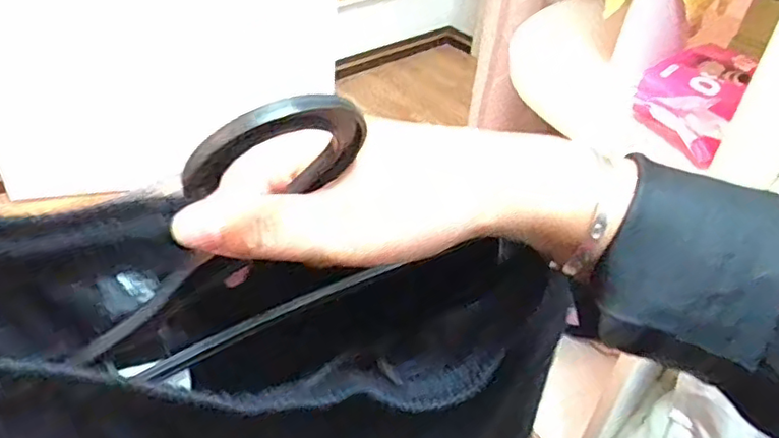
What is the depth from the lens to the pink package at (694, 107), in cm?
63.9
